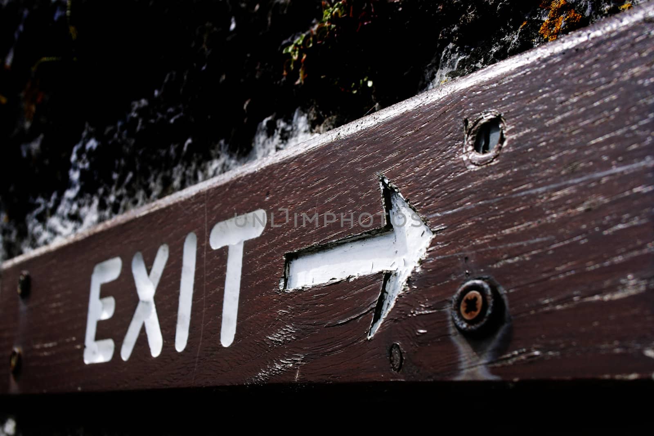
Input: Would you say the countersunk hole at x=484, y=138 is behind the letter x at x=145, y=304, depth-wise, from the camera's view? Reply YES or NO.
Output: NO
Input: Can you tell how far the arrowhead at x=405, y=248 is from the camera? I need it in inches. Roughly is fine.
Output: about 10 inches
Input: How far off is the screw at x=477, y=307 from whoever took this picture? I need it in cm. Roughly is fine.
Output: about 23 centimetres
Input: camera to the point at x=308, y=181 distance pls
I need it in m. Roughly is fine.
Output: about 0.29 metres
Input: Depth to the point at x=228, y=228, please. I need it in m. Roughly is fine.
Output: about 0.32 metres
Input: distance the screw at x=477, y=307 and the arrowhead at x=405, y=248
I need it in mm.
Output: about 33 millimetres
